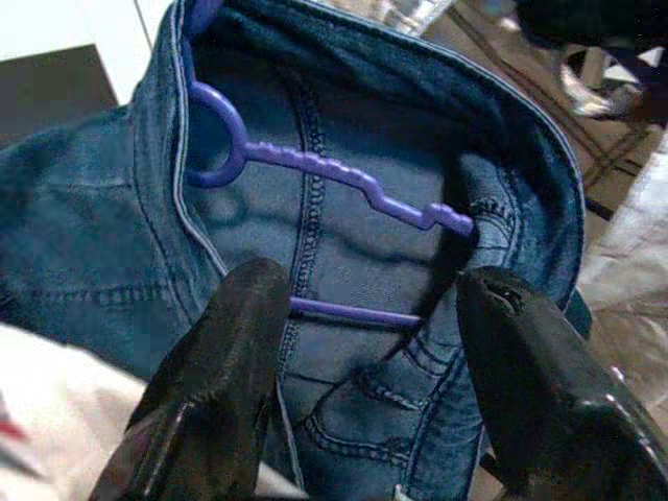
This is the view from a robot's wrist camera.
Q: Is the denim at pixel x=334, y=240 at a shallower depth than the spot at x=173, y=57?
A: No
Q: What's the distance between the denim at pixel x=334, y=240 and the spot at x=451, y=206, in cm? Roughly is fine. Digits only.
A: 5
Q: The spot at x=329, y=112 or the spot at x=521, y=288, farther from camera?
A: spot at x=329, y=112
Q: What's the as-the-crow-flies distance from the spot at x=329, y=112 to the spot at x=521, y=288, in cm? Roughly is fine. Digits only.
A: 12
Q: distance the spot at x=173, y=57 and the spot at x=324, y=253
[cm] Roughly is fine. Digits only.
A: 9
